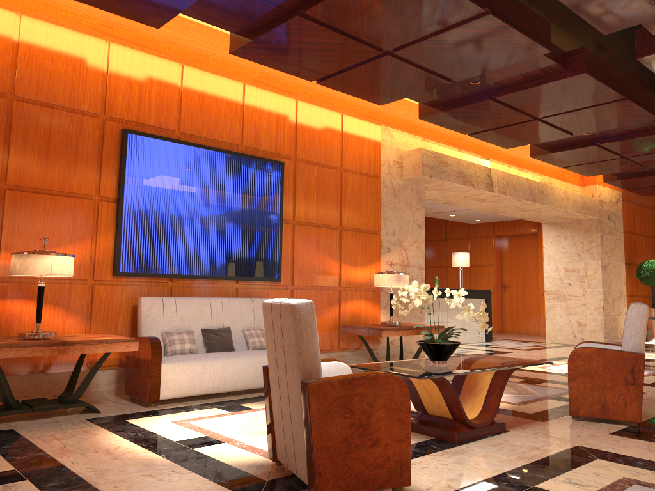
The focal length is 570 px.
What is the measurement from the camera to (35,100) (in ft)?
16.8

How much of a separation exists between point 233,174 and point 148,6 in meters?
2.22

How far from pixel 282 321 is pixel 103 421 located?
2.24m

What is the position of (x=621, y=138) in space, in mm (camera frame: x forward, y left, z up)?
(8265, -4286, 1232)

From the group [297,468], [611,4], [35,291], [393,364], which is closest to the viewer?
[297,468]

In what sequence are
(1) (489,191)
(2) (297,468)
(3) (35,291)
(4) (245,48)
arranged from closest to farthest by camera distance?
(2) (297,468) → (3) (35,291) → (4) (245,48) → (1) (489,191)

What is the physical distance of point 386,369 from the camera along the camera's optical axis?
12.6 feet

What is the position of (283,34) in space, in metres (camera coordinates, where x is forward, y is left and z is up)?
(5.04, 0.40, 1.68)

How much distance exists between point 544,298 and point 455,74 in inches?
346

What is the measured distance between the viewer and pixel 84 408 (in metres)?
4.77

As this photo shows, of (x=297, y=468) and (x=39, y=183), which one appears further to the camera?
(x=39, y=183)

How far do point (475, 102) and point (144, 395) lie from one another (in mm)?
4822

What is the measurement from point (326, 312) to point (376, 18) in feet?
12.6

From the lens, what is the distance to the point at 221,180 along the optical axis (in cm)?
630

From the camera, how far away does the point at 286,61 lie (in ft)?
18.5

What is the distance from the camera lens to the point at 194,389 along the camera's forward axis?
16.8ft

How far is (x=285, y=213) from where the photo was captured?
693cm

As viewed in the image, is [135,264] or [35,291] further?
[135,264]

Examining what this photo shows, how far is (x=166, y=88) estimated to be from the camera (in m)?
5.99

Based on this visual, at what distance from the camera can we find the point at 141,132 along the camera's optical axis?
18.7 feet

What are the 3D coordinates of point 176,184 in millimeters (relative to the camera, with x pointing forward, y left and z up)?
(5922, 1574, 401)

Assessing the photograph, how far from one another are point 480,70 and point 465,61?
0.28 metres

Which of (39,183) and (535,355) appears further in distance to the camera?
(535,355)
